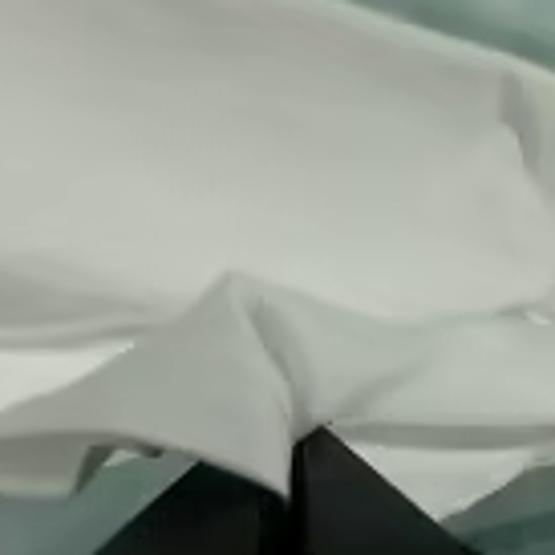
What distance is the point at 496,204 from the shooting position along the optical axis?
1.457 feet

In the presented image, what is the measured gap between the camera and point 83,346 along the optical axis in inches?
11.88

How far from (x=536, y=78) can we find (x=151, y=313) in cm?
24.4

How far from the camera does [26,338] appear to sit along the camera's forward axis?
28.8 centimetres

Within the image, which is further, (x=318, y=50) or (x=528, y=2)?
(x=528, y=2)

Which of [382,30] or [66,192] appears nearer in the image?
[66,192]

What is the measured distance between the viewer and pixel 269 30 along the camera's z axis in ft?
1.13

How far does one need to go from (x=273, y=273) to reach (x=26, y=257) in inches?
3.89

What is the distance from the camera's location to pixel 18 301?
0.28 m

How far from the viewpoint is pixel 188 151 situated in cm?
32.5

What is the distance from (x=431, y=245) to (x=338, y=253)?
0.187 feet

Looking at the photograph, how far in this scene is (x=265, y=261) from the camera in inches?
13.80

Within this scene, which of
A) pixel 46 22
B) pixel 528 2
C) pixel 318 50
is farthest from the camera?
pixel 528 2

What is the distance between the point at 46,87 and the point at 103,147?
2.6 centimetres

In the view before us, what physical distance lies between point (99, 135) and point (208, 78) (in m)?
0.05

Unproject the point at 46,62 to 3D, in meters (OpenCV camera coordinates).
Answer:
(-0.067, -0.063, 0.286)

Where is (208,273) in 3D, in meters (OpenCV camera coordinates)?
(-0.023, -0.001, 0.333)

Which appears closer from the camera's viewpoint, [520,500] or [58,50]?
[58,50]

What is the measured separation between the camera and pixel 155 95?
0.31 m

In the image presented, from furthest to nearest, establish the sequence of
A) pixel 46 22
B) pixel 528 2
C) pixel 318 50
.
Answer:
pixel 528 2 → pixel 318 50 → pixel 46 22

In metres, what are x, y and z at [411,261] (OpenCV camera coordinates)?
(0.056, -0.007, 0.404)

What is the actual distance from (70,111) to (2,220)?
0.04 metres

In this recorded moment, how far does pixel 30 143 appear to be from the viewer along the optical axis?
0.28 meters
